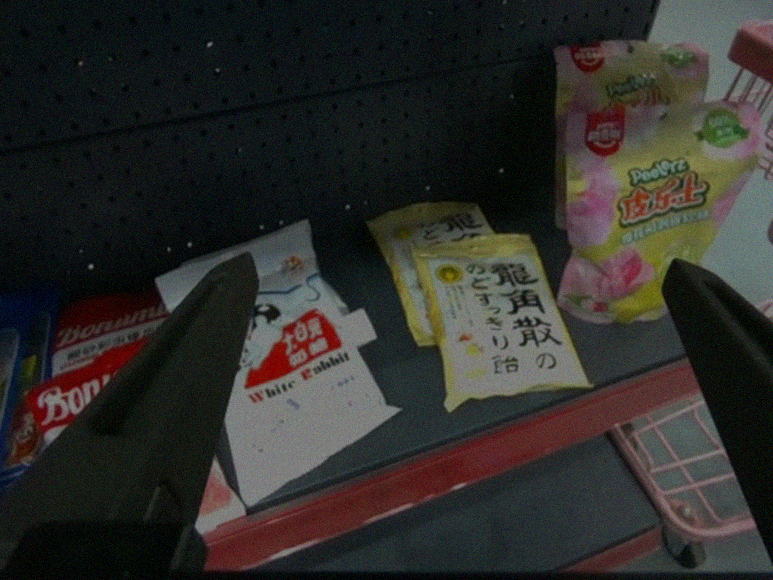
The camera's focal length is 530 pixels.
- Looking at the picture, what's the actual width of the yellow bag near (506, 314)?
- I'd put it at 11.9cm.
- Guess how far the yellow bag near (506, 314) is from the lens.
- That's 49.4cm.
